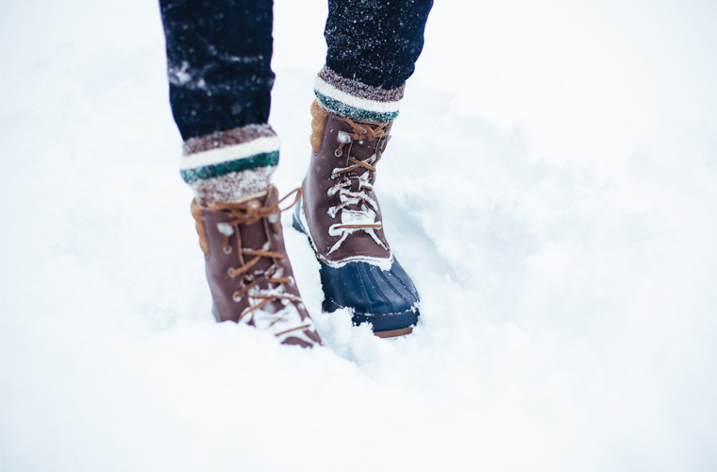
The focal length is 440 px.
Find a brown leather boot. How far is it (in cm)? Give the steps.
Position in the image: (354, 225)
Edge pixels: (316, 102), (382, 336)
Span in pixels = √((382 − 316)² + (336 − 102)²) = 243 px
Real span ≈ 30.8 cm
Depth = focal length × real span ÷ span in pixels = 440 × 30.8 ÷ 243 = 55.8 cm
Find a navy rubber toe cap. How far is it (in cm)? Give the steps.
Position in the image: (372, 295)
Edge pixels: (321, 278), (417, 309)
Span in pixels = √((417 − 321)² + (309 − 278)²) = 101 px
Real span ≈ 12.2 cm
Depth = focal length × real span ÷ span in pixels = 440 × 12.2 ÷ 101 = 53.1 cm
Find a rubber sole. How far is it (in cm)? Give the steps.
Position in the image: (374, 320)
Edge pixels: (291, 226), (404, 335)
Span in pixels = √((404 − 291)² + (335 − 226)²) = 157 px
Real span ≈ 18.6 cm
Depth = focal length × real span ÷ span in pixels = 440 × 18.6 ÷ 157 = 52.1 cm
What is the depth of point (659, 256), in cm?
51.8
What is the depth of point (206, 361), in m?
0.424
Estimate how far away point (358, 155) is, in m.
0.562
